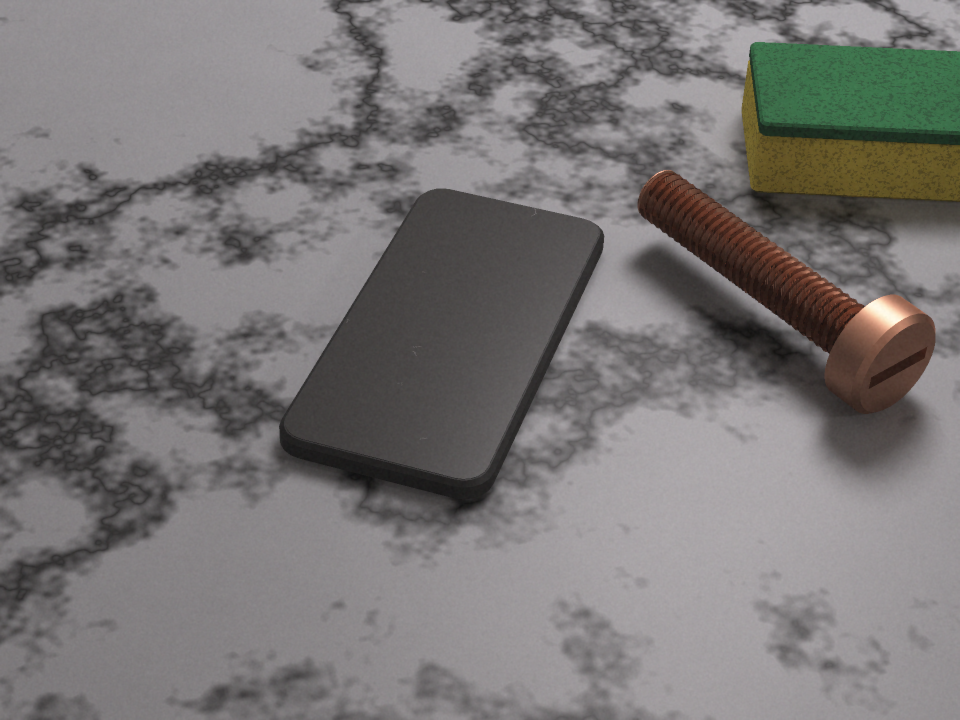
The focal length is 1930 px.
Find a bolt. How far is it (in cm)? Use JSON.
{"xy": [834, 321], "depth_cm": 62.2}
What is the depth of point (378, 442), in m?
0.60
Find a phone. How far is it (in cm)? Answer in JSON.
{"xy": [445, 344], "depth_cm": 63.4}
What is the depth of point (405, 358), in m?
0.63
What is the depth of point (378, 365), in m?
0.62
